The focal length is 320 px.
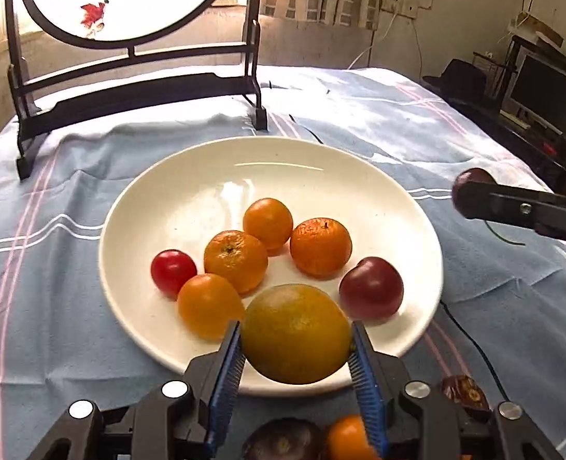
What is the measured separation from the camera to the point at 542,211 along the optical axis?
101 mm

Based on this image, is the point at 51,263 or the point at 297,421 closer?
the point at 297,421

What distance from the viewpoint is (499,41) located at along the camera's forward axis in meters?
1.12

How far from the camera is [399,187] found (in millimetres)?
278

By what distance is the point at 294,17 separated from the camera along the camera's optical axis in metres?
0.85

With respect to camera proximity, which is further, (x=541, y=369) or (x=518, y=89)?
(x=518, y=89)

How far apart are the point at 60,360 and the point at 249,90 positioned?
0.41 meters

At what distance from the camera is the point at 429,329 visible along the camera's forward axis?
20.6 centimetres

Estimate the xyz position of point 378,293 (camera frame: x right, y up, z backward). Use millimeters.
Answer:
(58, -38, -185)

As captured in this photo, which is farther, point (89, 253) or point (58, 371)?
point (89, 253)

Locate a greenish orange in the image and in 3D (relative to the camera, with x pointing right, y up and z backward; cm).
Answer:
(297, 333), at (0.5, -3.3, -9.9)

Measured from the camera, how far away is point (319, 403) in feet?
0.54

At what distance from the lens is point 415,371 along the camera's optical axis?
0.18m

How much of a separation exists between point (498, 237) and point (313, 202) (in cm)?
21.2

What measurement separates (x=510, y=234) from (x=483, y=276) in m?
0.11

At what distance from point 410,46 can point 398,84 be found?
2.347ft

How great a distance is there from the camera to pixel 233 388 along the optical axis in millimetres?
91

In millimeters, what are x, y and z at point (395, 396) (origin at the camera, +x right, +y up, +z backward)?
(30, -44, -73)
